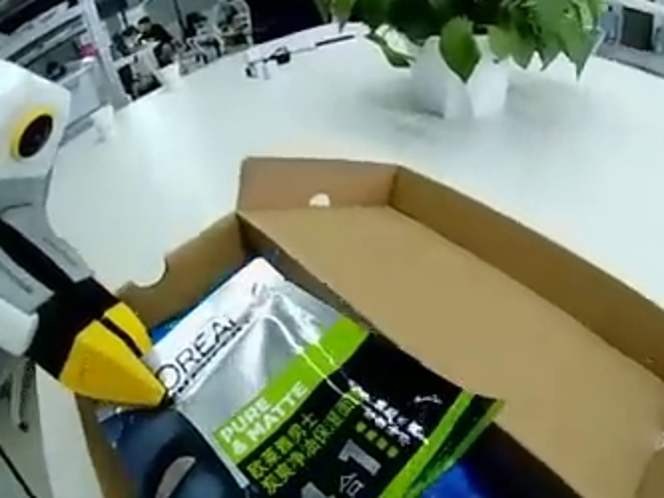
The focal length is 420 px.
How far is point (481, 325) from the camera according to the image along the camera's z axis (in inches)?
8.37

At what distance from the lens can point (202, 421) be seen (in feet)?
0.517

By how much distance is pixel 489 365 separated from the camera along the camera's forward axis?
0.178 metres

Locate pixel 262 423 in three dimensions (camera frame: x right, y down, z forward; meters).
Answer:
(-0.028, 0.065, 0.148)

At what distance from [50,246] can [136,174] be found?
1.894 ft

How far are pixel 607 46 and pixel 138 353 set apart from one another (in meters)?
4.557

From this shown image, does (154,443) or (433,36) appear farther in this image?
(433,36)

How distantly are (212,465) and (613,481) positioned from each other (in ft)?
0.518

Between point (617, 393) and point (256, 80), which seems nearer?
point (617, 393)

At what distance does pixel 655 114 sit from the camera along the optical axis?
514mm

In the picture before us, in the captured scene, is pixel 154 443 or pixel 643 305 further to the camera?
pixel 643 305

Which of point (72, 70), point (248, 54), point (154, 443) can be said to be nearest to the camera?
point (154, 443)

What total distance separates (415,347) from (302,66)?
97.5cm

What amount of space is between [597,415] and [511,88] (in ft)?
2.058

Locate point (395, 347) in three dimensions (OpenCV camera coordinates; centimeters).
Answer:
(2.4, 3.8, 15.6)

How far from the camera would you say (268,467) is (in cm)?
13.6

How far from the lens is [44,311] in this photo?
0.481 ft

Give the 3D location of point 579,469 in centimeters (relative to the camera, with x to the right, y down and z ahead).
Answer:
(9.0, 7.9, 11.9)

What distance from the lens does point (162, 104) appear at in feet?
3.685

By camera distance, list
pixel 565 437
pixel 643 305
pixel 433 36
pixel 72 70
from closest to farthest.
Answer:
pixel 565 437
pixel 643 305
pixel 433 36
pixel 72 70

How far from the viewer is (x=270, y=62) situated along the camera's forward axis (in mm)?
968

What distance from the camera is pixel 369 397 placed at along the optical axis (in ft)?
0.469

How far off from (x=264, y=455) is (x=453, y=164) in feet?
1.320
